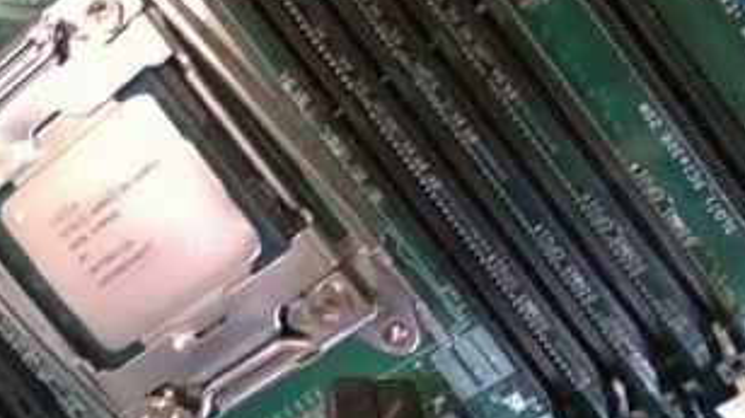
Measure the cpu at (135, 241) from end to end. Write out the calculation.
True size ≈ 3.8 cm
Endpoints: (62, 152), (187, 305)
Size in the image = √((187 - 62)² + (305 - 152)²) = 198 px
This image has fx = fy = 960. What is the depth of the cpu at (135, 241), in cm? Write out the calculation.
Distance = focal length × true size / size in the image = 960 × 3.8 / 198 = 18.4 cm
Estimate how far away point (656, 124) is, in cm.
16.5
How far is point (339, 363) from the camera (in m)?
0.190
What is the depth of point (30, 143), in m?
0.185
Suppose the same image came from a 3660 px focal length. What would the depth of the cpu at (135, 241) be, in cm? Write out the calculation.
Distance = focal length × true size / size in the image = 3660 × 3.8 / 198 = 70.2 cm
